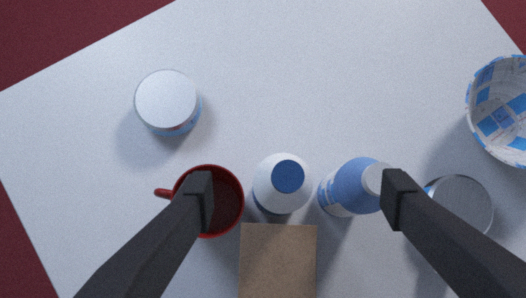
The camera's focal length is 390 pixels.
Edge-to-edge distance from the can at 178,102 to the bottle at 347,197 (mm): 183 mm
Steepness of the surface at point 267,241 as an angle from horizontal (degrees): 0 degrees
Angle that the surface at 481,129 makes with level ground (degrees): 0 degrees
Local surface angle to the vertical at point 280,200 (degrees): 29 degrees
